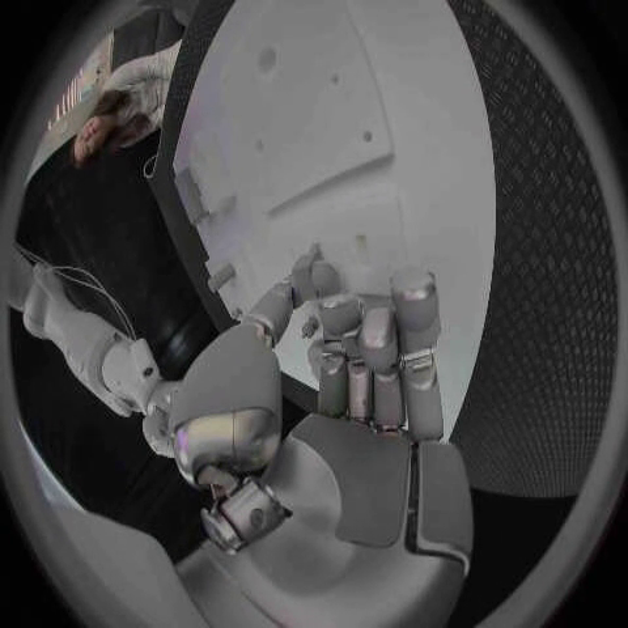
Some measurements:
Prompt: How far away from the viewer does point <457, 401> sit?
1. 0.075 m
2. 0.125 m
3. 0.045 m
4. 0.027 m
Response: 2

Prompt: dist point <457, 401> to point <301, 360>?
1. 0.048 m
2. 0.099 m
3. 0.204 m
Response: 3

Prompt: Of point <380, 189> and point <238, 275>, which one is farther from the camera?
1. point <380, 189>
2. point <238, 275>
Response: 2

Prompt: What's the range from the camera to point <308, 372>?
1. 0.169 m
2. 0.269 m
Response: 2

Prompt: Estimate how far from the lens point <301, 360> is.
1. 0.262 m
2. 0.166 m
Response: 1

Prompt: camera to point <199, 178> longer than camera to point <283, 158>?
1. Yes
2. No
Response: 1

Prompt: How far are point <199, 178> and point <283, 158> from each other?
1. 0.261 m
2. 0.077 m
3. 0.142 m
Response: 3

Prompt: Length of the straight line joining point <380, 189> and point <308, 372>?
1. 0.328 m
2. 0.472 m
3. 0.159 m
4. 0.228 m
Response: 4

